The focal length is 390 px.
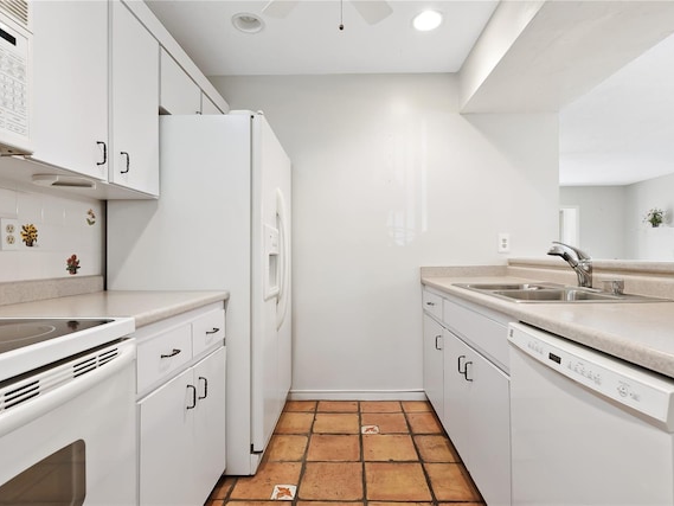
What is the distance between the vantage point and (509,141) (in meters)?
2.80

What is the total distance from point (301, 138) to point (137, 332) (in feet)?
6.62

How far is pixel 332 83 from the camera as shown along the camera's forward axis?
2.80m

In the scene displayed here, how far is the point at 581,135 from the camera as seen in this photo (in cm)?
431

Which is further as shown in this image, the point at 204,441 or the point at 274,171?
the point at 274,171

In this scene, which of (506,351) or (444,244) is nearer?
(506,351)

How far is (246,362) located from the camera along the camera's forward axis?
1.81m

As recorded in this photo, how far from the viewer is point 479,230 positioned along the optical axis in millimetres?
2806

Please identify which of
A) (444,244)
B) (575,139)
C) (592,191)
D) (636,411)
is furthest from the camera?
(592,191)

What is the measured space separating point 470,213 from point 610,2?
1.46m

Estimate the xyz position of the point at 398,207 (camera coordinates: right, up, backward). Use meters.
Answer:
(0.44, 0.32, -2.80)

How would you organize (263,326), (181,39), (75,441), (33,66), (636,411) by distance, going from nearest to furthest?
(636,411) < (75,441) < (33,66) < (263,326) < (181,39)

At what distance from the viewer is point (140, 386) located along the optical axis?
1106 mm

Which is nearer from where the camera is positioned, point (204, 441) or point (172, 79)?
point (204, 441)

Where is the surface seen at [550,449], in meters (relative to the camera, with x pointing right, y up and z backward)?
(0.53, -0.49, -0.97)

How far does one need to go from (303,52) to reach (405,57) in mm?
668

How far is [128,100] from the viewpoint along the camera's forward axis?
157 cm

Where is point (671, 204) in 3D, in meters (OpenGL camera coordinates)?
(5.45, 0.79, -6.37)

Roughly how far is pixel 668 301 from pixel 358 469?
1.46 meters

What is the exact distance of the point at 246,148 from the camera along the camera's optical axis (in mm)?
1817

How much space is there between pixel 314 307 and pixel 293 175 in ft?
3.14

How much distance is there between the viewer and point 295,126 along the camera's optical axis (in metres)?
2.81

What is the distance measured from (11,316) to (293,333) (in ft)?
5.97
